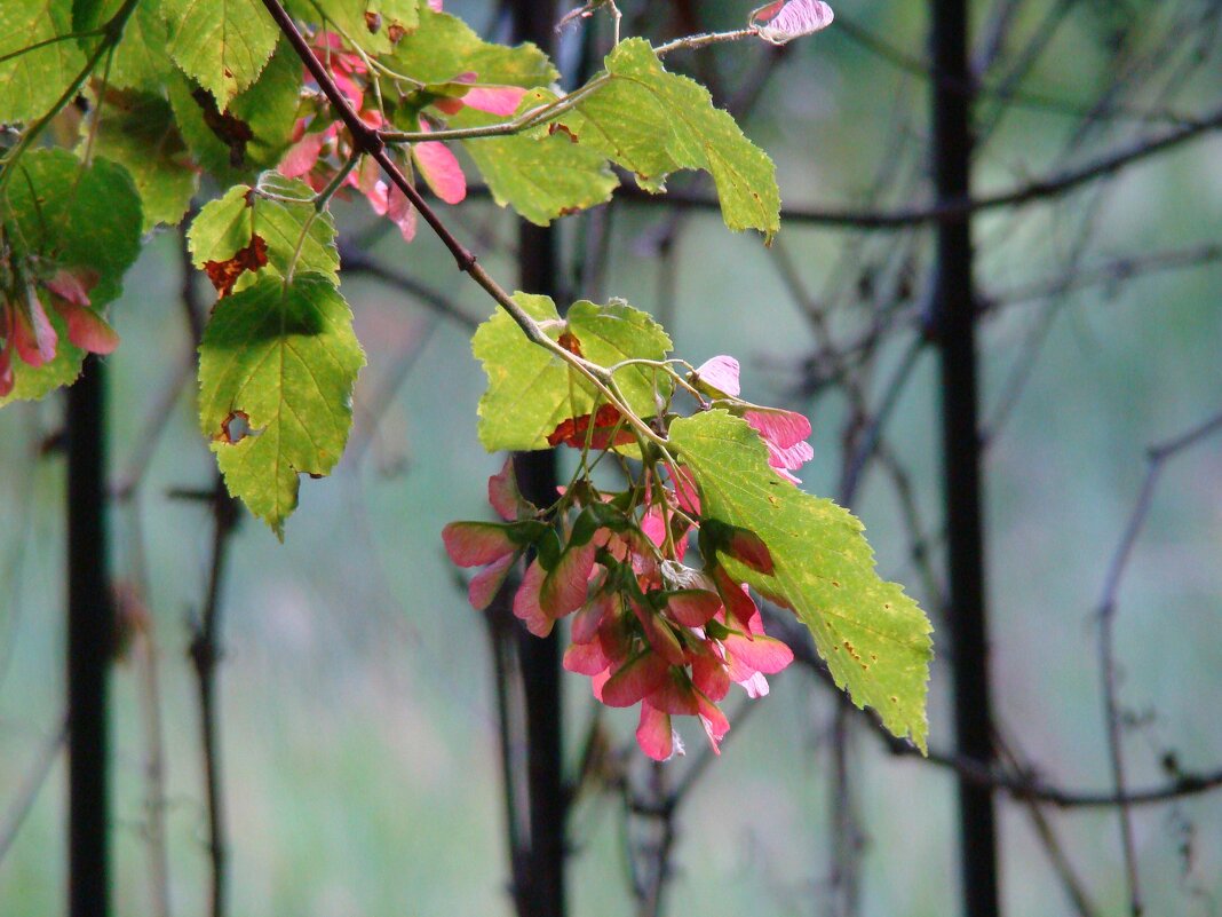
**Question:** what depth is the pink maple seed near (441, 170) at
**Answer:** 39.0 cm

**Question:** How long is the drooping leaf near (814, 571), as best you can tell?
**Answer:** 7.5 cm

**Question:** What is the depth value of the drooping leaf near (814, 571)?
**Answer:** 33.5 cm

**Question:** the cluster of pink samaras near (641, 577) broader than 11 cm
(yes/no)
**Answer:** No

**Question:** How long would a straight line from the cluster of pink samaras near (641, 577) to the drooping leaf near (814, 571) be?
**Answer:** 3.4 cm

